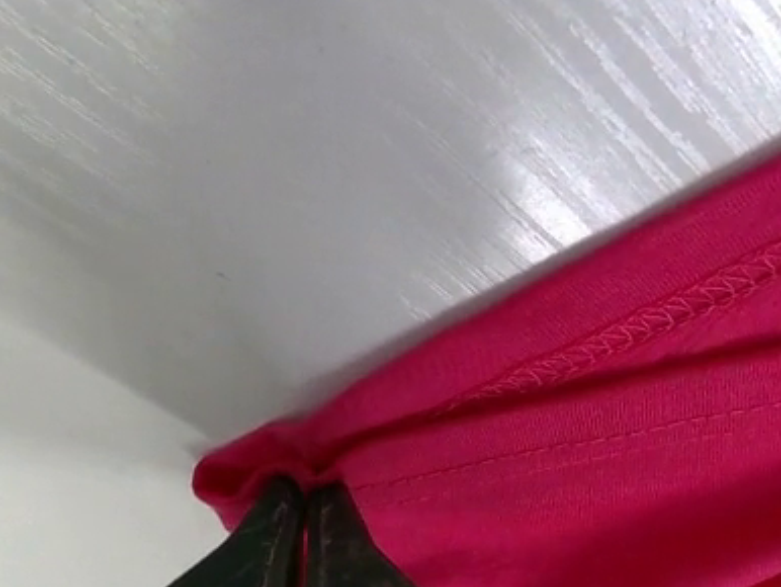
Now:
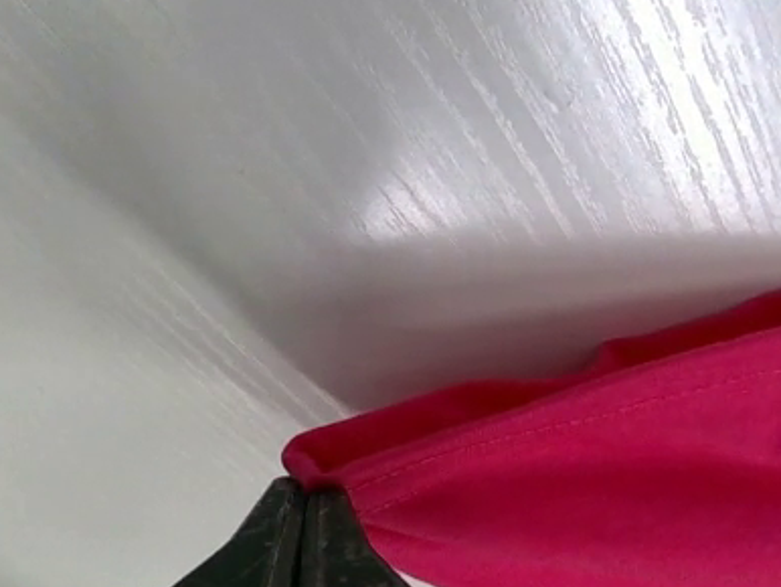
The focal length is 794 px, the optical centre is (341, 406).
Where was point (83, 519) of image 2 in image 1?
out of view
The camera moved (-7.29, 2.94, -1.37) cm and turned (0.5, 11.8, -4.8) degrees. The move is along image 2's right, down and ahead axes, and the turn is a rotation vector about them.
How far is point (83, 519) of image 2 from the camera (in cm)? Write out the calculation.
Match in image 1: out of view, so can't triangulate
Depth by eye ≈ 20.1 cm
